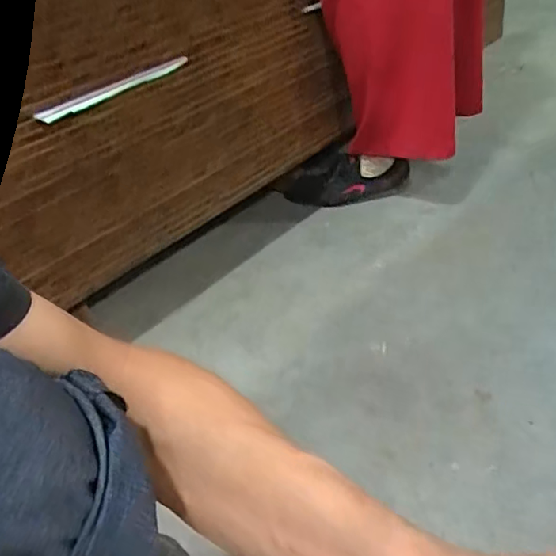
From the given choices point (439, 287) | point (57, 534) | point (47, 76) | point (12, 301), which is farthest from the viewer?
point (439, 287)

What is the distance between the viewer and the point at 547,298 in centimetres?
80.8

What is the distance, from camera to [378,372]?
29.29 inches

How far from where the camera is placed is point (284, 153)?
1013 mm

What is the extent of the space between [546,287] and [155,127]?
0.623m

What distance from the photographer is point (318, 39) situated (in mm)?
997

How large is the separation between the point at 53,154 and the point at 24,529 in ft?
1.981

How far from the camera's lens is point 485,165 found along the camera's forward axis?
107.0 centimetres

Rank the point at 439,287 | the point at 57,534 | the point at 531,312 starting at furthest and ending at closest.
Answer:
the point at 439,287
the point at 531,312
the point at 57,534

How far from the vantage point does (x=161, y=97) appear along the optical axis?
82.4 centimetres

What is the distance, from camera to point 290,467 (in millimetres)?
257

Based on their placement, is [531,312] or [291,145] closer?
[531,312]

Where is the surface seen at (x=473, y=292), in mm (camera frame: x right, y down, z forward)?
(287, 22, 816)

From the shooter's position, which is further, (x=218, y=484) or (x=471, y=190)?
(x=471, y=190)

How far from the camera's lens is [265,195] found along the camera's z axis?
1.236 meters

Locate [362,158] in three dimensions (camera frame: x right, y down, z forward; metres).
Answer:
(0.166, -0.236, 1.093)

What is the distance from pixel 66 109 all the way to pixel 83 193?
108 millimetres

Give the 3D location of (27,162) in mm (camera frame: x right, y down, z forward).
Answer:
(-321, -147, 711)

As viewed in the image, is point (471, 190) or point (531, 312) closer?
point (531, 312)

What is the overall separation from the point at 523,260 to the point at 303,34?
55.0cm

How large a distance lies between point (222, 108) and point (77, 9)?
0.293 meters

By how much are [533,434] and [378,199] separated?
0.597 m

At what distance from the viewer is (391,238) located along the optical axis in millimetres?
975
